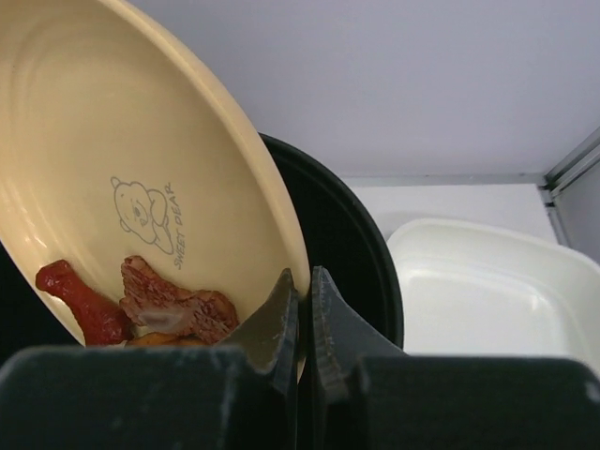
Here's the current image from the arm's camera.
### From the camera, how far is the spot at (456, 402)?
The spot at (456, 402) sits about 0.031 m away.

### Seen from the camera, which is farther off, the spot at (593, 398) or the spot at (593, 166)?
The spot at (593, 166) is the farther one.

### What's the camera's distance to the spot at (416, 65)?
It's roughly 0.419 m from the lens.

